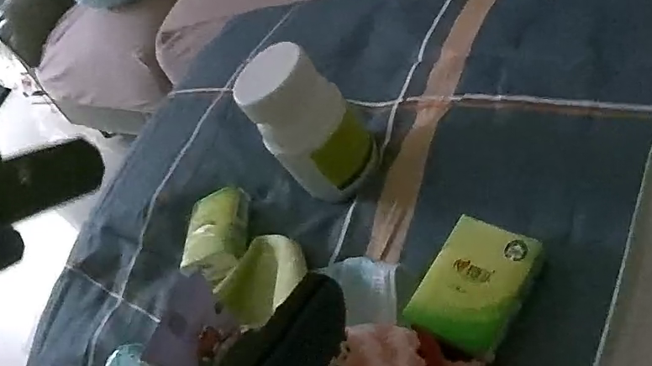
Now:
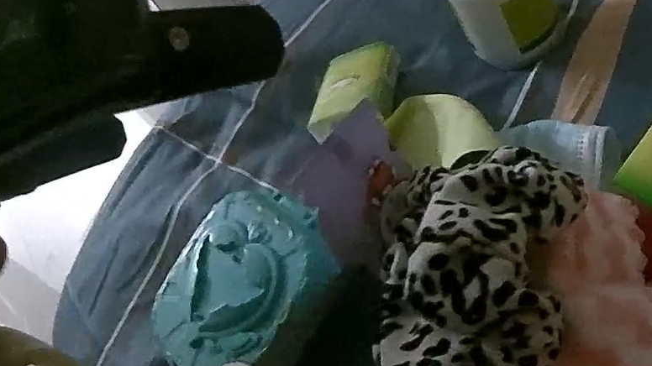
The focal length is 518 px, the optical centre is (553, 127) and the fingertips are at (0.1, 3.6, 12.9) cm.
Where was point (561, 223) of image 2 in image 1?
out of view
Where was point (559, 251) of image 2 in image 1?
out of view
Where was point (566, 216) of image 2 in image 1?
out of view
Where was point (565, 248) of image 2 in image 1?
out of view
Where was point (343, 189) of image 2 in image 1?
[179, 353]
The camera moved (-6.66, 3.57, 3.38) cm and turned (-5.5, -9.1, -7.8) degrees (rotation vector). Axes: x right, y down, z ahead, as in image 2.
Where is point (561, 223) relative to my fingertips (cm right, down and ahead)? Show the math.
Same point in image 1: out of view, so can't triangulate
Depth ≈ 13.9 cm
Right of the camera = (x - centre x) * depth / focal length = (561 - 553) * 13.9 / 518 = 0.2 cm
Down from the camera = (y - centre y) * depth / focal length = (223 - 127) * 13.9 / 518 = 2.6 cm
Offset = (right, down, depth) - fingertips = (0.2, 2.6, 13.9) - (0.1, 3.6, 12.9) = (0.1, -1.0, 1.0) cm
Is that point where the fingertips would close? maybe
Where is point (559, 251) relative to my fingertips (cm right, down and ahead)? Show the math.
Same point in image 1: out of view, so can't triangulate
Depth ≈ 14.8 cm
Right of the camera = (x - centre x) * depth / focal length = (559 - 553) * 14.8 / 518 = 0.2 cm
Down from the camera = (y - centre y) * depth / focal length = (251 - 127) * 14.8 / 518 = 3.5 cm
Offset = (right, down, depth) - fingertips = (0.2, 3.5, 14.8) - (0.1, 3.6, 12.9) = (0.1, -0.1, 1.9) cm
Is that point where the fingertips would close? no
